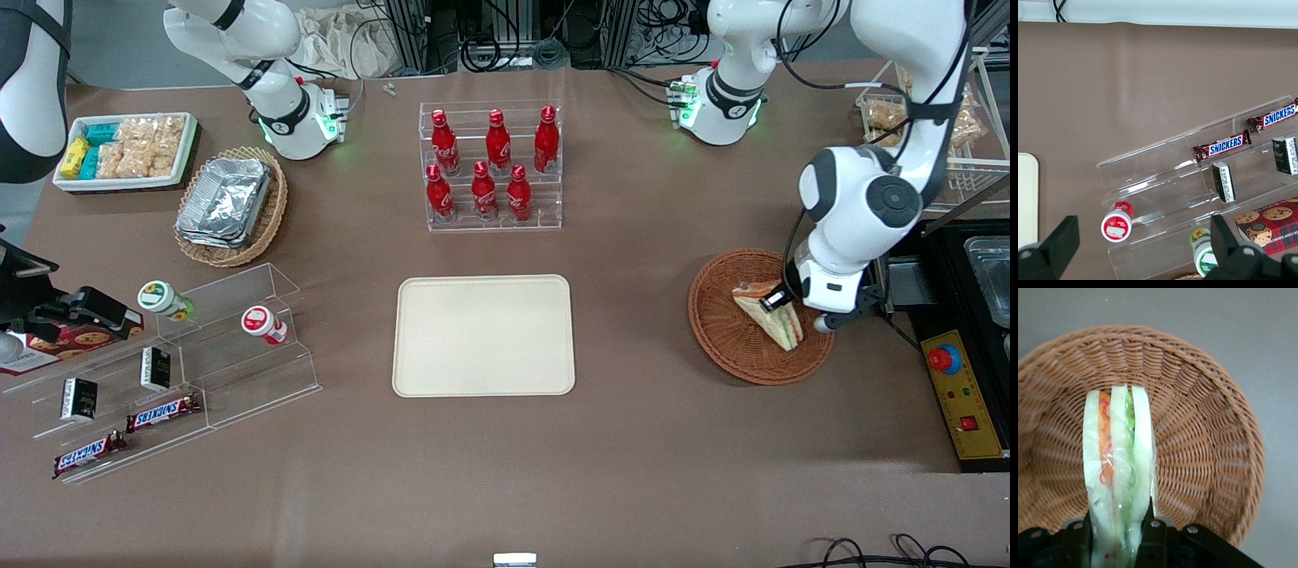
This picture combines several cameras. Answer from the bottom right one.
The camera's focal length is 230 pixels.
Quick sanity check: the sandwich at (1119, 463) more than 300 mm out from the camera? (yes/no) No
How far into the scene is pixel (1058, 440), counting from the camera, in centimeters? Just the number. 25.8
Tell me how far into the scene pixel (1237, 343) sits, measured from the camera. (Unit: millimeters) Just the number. 271
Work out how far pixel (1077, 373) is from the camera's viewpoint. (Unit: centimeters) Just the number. 23.9
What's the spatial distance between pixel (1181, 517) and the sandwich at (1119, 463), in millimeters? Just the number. 177
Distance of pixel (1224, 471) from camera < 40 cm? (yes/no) Yes
